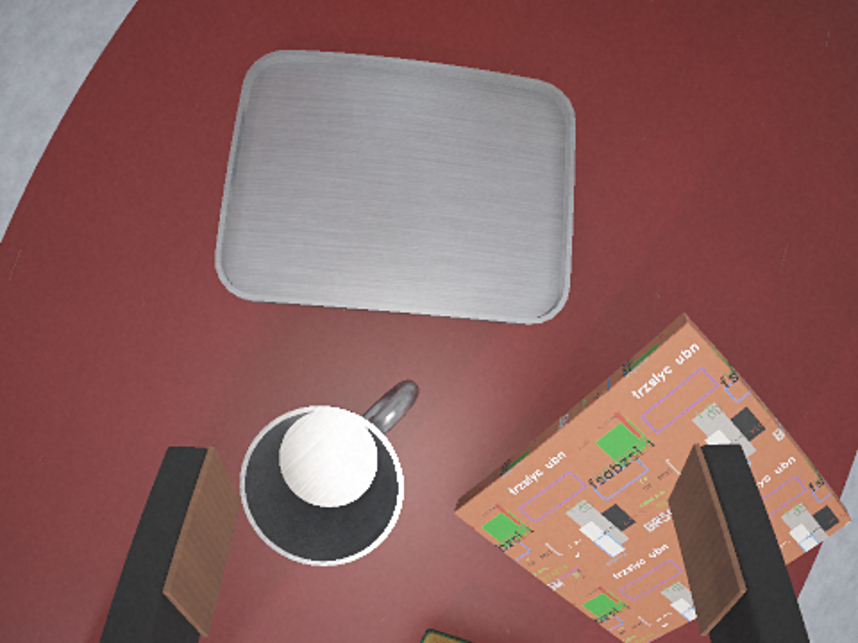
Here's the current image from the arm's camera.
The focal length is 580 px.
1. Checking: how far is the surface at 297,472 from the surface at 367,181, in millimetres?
169 mm
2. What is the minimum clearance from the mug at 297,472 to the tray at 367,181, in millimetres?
41 mm
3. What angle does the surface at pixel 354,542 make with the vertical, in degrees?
5°
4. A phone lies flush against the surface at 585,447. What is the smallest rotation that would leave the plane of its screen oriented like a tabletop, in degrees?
34°
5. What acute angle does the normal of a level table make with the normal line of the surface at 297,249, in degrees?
0°
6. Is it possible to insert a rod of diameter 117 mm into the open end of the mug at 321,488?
No
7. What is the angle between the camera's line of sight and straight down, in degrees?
8°
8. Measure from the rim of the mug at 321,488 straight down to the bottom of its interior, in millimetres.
74 mm
